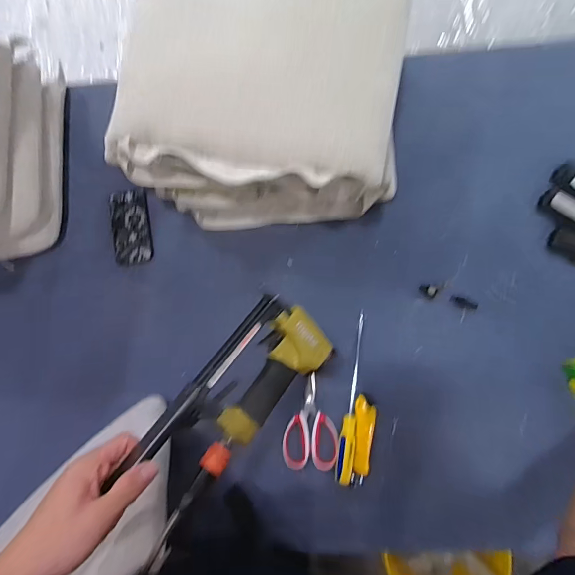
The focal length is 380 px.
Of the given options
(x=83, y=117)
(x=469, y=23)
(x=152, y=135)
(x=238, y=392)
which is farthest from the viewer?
(x=469, y=23)

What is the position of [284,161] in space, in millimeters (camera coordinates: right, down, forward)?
(-5, -197, 601)

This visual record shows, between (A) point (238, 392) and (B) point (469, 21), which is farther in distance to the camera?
(B) point (469, 21)

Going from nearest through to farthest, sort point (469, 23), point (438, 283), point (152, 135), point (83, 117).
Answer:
point (152, 135) → point (438, 283) → point (83, 117) → point (469, 23)

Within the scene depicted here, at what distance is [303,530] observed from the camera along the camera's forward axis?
672 millimetres

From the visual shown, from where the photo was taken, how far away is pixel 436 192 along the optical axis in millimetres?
771

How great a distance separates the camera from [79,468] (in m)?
0.352

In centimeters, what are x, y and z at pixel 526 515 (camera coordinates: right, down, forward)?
(41.2, 39.2, 66.2)

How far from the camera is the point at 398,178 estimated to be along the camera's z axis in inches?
30.62

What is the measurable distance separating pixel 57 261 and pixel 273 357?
59.6 centimetres

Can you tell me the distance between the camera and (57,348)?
779mm

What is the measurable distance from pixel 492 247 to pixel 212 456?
645 mm

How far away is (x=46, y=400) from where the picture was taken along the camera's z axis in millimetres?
779

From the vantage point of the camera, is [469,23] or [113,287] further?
[469,23]

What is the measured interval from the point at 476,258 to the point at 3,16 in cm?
143.3

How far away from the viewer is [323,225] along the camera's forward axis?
31.42 inches

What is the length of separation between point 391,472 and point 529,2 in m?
1.238

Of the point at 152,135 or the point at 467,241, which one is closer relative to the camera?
the point at 152,135

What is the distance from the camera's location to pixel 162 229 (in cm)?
80.7

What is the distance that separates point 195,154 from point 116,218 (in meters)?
0.317

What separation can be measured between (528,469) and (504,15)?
111.8 cm

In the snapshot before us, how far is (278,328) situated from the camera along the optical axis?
1.559ft

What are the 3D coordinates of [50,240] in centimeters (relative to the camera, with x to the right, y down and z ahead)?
(-50.2, -10.0, 81.4)
